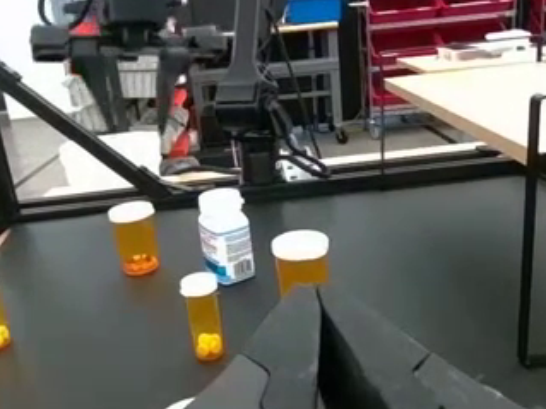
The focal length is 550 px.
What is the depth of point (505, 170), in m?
0.76
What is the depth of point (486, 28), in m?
4.34
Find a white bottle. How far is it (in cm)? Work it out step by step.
Location: (225, 223)
Edges: (219, 188), (231, 283)
Span in pixels = sqrt((231 - 219)^2 + (283 - 188)^2) = 96 px
Actual span ≈ 9.1 cm
Depth = focal length * actual span / span in pixels = 550 * 9.1 / 96 = 52.1 cm
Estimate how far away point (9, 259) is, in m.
0.65
